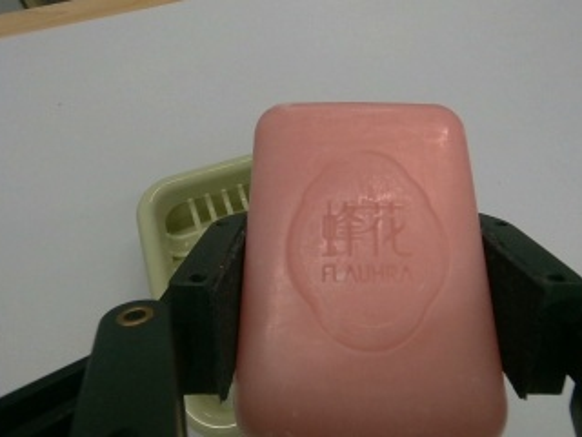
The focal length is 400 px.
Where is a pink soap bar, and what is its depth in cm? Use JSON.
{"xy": [370, 355], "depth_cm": 7.2}
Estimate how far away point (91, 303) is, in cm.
19.0
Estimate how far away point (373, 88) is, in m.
0.28
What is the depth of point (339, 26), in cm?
31.8
